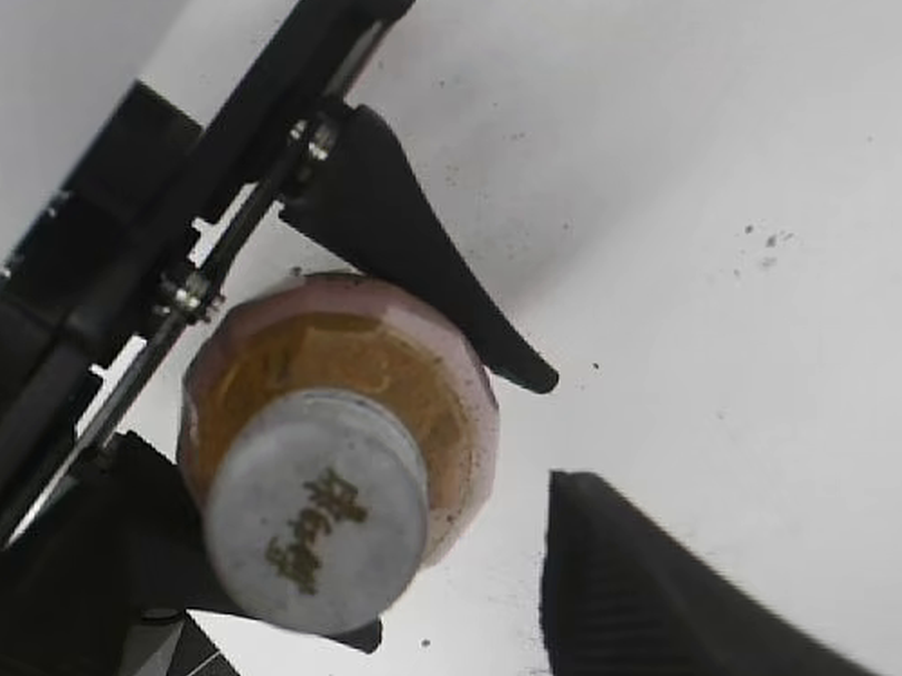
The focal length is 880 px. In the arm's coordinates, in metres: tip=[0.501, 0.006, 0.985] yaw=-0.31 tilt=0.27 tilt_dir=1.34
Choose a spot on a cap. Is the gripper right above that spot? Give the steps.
Cap: at (315, 516)
Spot straight below the gripper: (339, 545)
Error right in the image ≈ -0.003 m
Error up in the image ≈ 0.009 m
Image right, in the arm's axes = (cos(yaw), sin(yaw)) = (cos(-0.31), sin(-0.31)) = (0.952, -0.305)
Image up, in the arm's axes = (-sin(yaw), cos(yaw)) = (0.305, 0.952)
Move = error right × image right + error up × image up = -0.003 × (0.952, -0.305) + 0.009 × (0.305, 0.952) = (0.000, 0.009) m
Goal = tip + move = (0.501, 0.006) + (0.000, 0.009) = (0.501, 0.015) m
Distance to move = √(0.000² + 0.009²) = 0.009 m
Lined up (within 0.02 m)? 0.009 < 0.02, so yes
